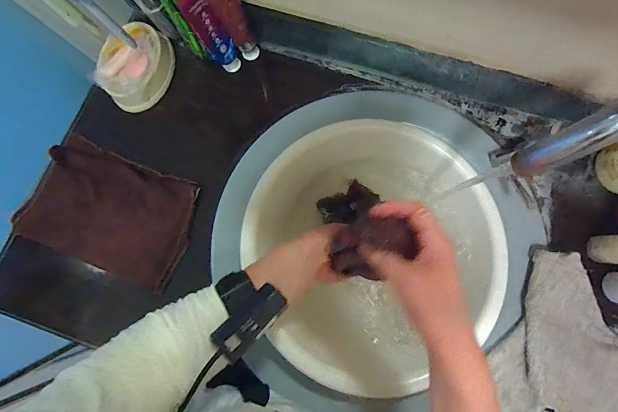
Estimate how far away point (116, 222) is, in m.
0.49
